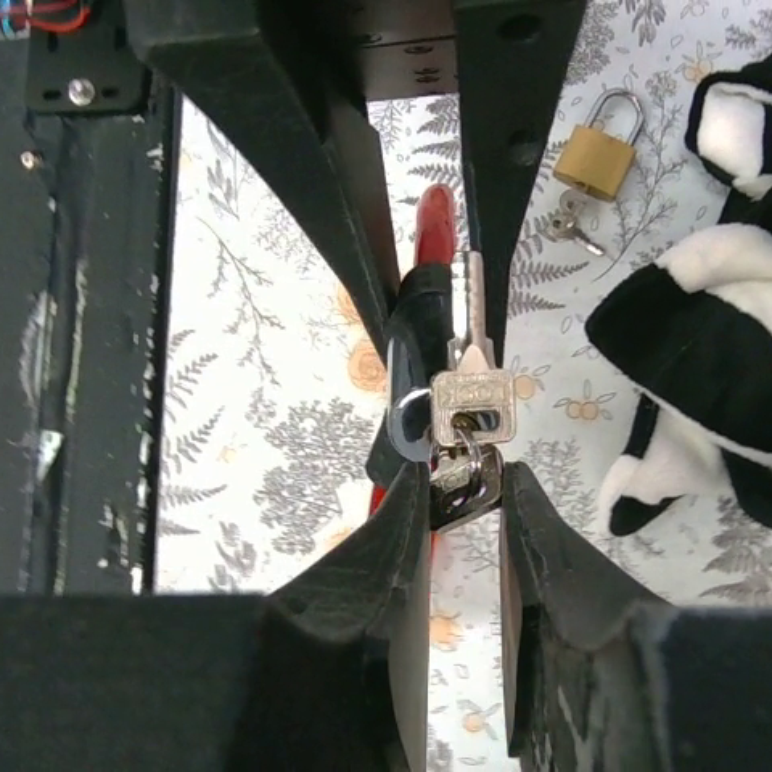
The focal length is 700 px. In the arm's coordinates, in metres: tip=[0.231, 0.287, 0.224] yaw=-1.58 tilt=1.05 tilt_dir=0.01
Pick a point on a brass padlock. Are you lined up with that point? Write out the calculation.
Brass padlock: at (595, 156)
Spot straight below the gripper: (469, 479)
Gap right in the image ≈ 0.062 m
Gap up in the image ≈ 0.185 m
Image right, in the arm's axes = (cos(yaw), sin(yaw)) = (cos(-1.58), sin(-1.58)) = (-0.009, -1.000)
Image up, in the arm's axes = (-sin(yaw), cos(yaw)) = (1.000, -0.009)
Move = gap right · image right + gap up · image up = 0.062 · (-0.009, -1.000) + 0.185 · (1.000, -0.009) = (0.184, -0.064) m
Target = tip + move = (0.231, 0.287) + (0.184, -0.064) = (0.415, 0.223) m
Distance to move = √(0.184² + (-0.064)²) = 0.195 m
Lined up (within 0.02 m)? 0.195 ≥ 0.02, so no
